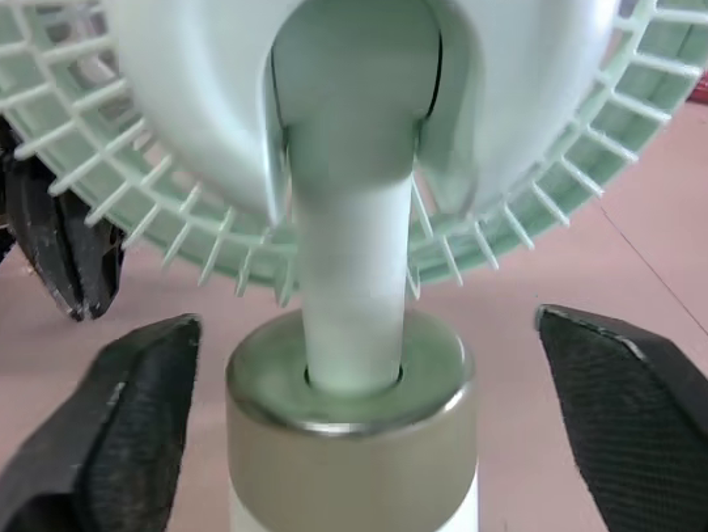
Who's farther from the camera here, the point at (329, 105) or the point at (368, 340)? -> the point at (368, 340)
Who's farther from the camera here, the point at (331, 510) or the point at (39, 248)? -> the point at (39, 248)
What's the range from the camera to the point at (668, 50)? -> approx. 9 cm
